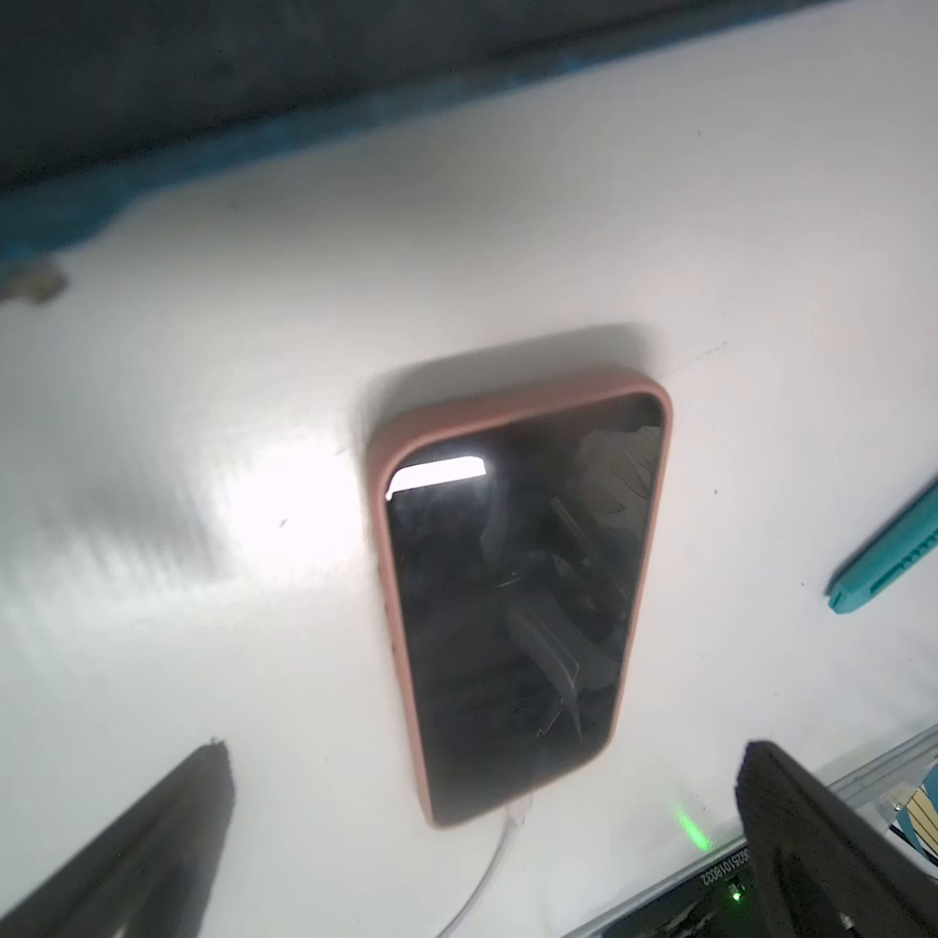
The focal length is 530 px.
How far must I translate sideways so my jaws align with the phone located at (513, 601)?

Right 0.3 inches

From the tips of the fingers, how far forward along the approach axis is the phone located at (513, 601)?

~1.7 inches

